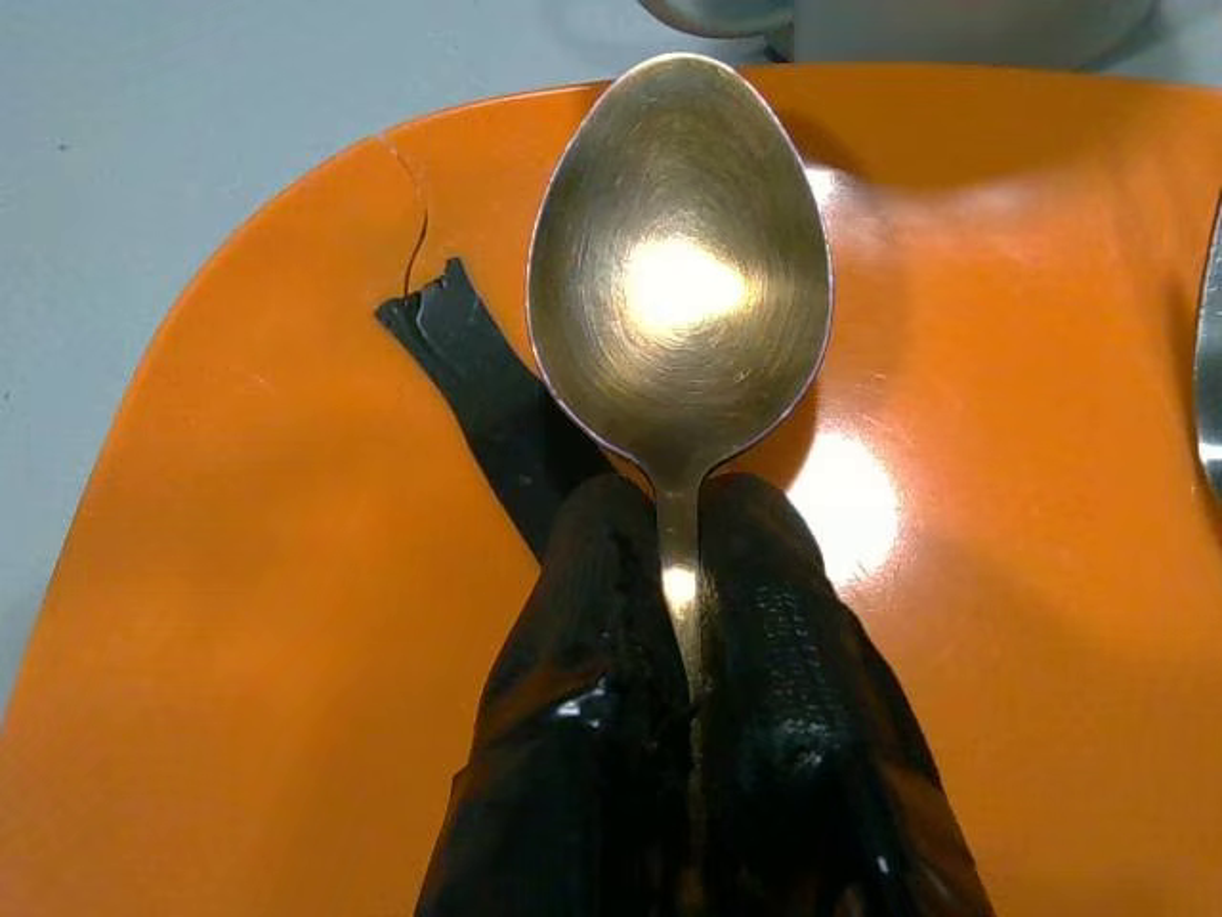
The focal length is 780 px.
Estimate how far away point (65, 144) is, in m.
0.168
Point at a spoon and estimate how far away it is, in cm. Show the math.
Location: (680, 272)
Edge pixels: (528, 316), (791, 410)
Span in pixels = sqrt((791 - 528)**2 + (410 - 316)**2) = 279 px
Actual span ~ 3.9 cm
Distance from the camera = focal length * actual span / span in pixels = 780 * 3.9 / 279 = 10.9 cm
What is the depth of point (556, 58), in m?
0.150
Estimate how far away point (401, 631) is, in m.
0.107
